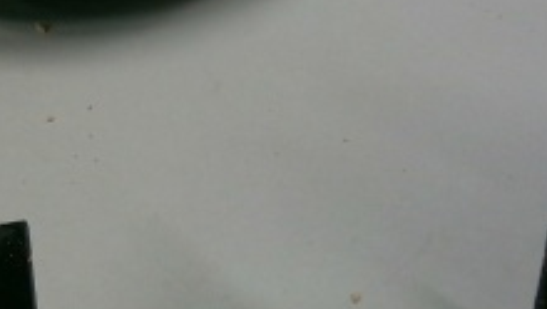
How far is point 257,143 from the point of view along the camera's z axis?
151mm

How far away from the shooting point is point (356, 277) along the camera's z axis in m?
0.12

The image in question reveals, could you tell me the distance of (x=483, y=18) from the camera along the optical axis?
17.7 cm

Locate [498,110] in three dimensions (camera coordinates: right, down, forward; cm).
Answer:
(6.1, -1.1, 15.2)

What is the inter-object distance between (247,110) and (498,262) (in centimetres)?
7.8

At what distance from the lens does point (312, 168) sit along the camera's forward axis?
0.474 ft

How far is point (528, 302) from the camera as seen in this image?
0.12 metres

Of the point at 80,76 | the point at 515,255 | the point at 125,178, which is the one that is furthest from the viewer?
the point at 80,76

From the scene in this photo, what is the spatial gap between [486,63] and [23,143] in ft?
0.46

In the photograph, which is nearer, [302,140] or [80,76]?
[302,140]

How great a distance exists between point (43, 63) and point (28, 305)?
4.68 inches

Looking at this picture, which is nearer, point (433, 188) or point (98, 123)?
point (433, 188)

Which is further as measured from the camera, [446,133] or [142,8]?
[142,8]

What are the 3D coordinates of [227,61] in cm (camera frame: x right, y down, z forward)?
(-1.5, -2.9, 17.3)

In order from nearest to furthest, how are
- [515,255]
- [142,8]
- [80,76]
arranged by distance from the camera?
[515,255]
[80,76]
[142,8]

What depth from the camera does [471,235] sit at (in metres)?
0.13

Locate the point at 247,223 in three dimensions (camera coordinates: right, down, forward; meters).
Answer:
(-0.007, 0.017, 0.135)

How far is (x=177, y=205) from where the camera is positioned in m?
0.14

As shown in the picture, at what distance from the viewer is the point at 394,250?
0.13 meters

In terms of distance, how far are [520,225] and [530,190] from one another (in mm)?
11

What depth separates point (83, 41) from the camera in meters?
0.19

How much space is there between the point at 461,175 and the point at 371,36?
0.06 metres
